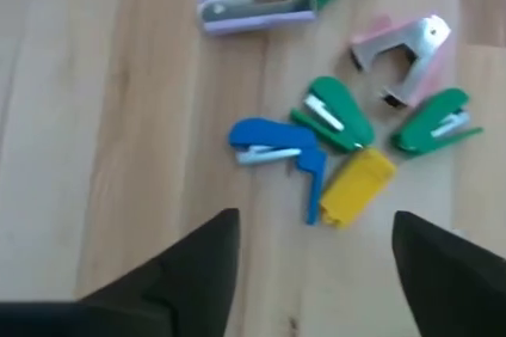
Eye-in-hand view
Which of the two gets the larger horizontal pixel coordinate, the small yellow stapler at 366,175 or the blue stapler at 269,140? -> the small yellow stapler
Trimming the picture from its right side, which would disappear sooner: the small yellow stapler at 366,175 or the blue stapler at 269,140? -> the small yellow stapler
